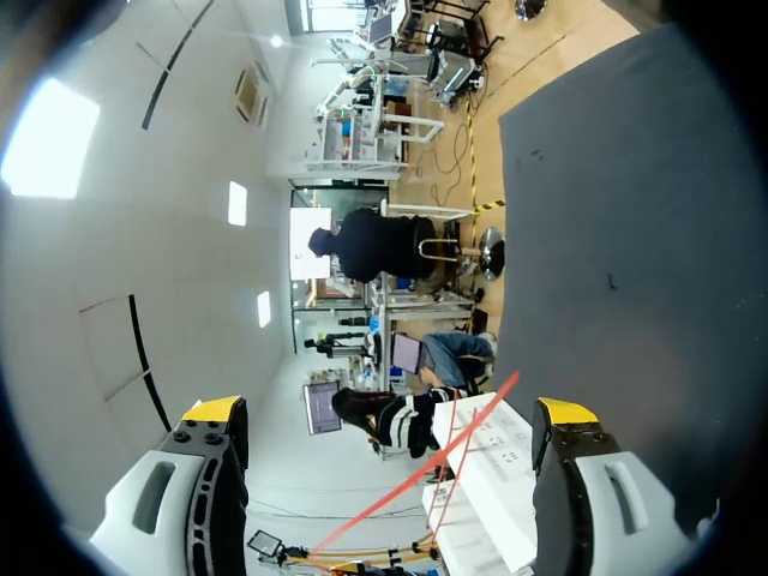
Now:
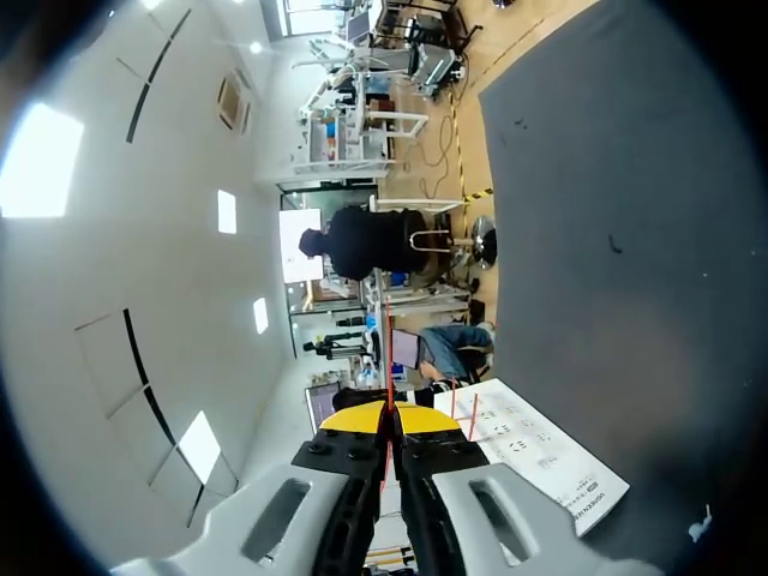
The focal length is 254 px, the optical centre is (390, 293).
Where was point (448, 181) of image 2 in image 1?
[459, 189]
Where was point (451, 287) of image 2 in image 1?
[456, 295]
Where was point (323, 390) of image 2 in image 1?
[321, 388]
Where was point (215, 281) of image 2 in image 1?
[221, 272]
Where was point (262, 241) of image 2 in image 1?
[270, 235]
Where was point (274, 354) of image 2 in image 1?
[274, 348]
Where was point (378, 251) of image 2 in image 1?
[386, 255]
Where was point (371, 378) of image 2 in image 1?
[370, 380]
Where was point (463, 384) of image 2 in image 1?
[462, 393]
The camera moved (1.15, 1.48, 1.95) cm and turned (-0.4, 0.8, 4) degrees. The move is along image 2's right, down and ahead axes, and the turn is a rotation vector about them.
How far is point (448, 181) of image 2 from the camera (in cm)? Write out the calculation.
Same point in image 1: (459, 189)
Lens distortion: too large to triangulate
Depth ≈ 209.1 cm
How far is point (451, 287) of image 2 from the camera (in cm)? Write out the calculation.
Same point in image 1: (456, 295)
Lens distortion: small
Without the rotation = (456, 295) rotated by (0.4, -0.8, -4) degrees = (452, 289)
Shift in y = 289 - 287 = 2 px, too small to triangulate
Depth ≈ 220.9 cm
